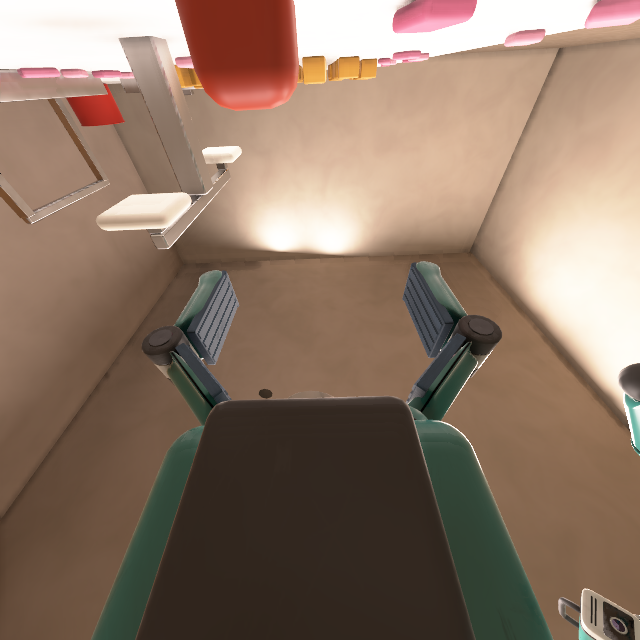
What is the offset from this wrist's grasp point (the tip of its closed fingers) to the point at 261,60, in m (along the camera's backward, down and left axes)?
(0.052, -0.069, 0.020)

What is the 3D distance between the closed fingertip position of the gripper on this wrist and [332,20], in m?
0.269

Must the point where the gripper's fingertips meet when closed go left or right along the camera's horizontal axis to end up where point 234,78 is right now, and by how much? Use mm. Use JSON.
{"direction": "left", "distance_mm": 30}

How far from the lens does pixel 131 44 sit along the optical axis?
0.805 feet

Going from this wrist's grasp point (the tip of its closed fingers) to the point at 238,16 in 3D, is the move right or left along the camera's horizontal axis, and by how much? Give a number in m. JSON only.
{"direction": "left", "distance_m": 0.025}

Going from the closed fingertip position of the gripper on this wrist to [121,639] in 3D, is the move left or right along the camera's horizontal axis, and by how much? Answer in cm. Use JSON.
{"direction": "left", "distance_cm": 2.8}

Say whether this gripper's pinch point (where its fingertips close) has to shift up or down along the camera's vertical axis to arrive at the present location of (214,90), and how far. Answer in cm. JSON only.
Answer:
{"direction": "up", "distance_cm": 6.6}

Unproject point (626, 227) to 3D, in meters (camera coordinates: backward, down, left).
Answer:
(-1.620, -0.623, -2.065)

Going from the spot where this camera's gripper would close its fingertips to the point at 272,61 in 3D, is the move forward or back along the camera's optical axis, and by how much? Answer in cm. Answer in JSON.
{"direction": "back", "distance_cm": 5.1}

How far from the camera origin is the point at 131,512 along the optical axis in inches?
56.59

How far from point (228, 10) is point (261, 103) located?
2.3 cm

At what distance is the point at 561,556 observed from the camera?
4.058ft

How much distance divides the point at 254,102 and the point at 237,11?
0.022 metres

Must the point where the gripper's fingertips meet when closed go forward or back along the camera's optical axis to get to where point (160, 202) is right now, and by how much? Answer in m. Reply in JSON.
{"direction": "forward", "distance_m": 0.112}

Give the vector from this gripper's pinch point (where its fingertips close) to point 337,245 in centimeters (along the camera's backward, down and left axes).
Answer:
(-310.2, -98.2, -23.6)

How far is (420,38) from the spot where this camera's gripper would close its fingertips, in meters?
0.502

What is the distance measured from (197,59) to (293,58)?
0.034m

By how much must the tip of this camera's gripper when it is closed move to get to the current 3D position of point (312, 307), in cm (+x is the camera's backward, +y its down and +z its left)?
(-252.4, -11.8, 8.2)

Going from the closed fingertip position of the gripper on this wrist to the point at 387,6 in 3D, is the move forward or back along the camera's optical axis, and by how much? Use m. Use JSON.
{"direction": "forward", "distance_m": 0.051}

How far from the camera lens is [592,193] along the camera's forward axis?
1816 mm
